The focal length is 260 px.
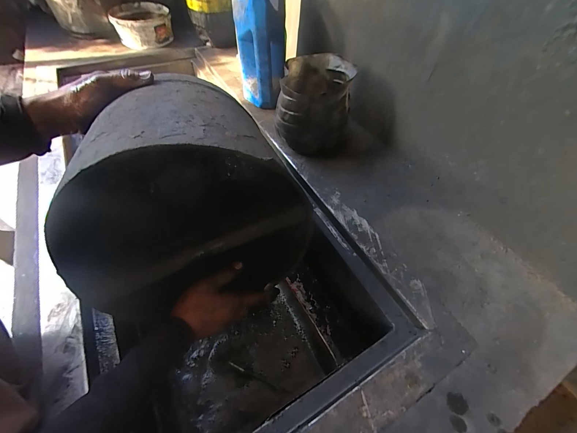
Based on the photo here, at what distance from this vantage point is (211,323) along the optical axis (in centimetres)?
35.5

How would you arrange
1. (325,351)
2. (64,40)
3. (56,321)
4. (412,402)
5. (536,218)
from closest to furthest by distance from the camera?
1. (412,402)
2. (56,321)
3. (536,218)
4. (325,351)
5. (64,40)

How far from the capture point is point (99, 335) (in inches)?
15.00

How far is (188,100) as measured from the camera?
331 mm

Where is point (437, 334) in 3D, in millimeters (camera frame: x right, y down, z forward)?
(223, 176, 383)

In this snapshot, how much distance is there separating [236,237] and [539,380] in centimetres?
45.0

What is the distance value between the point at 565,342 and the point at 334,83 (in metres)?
0.623

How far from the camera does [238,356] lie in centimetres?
50.2

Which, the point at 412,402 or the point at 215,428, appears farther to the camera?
the point at 215,428

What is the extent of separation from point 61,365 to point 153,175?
0.325 m

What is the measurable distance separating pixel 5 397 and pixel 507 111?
734 millimetres

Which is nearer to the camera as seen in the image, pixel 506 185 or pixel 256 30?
pixel 506 185

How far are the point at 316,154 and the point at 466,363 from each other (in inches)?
18.32

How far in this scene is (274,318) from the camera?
0.552 metres

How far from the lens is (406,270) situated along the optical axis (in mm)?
444

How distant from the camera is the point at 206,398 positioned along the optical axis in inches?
18.30

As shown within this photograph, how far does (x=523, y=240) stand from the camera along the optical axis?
439mm

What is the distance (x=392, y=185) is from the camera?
0.555 metres

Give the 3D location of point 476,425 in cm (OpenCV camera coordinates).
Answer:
(23.2, 25.7, 31.7)

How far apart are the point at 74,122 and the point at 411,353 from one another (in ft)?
1.889

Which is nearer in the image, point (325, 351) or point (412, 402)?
point (412, 402)

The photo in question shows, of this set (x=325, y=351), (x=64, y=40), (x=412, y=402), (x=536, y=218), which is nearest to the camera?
(x=412, y=402)

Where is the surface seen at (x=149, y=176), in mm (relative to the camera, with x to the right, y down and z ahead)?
(-272, -78, 503)
